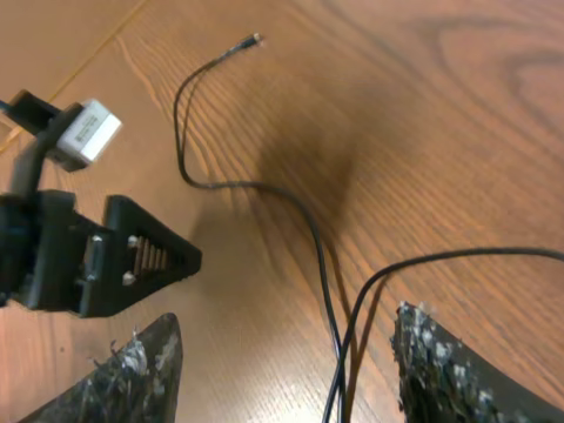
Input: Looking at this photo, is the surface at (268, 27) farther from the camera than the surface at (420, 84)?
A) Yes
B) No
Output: A) Yes
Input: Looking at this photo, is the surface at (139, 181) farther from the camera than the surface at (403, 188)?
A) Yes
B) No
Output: A) Yes
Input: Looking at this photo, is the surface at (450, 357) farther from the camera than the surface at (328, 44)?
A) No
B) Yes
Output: A) No
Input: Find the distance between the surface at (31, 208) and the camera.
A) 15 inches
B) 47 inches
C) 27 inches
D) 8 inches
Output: D) 8 inches
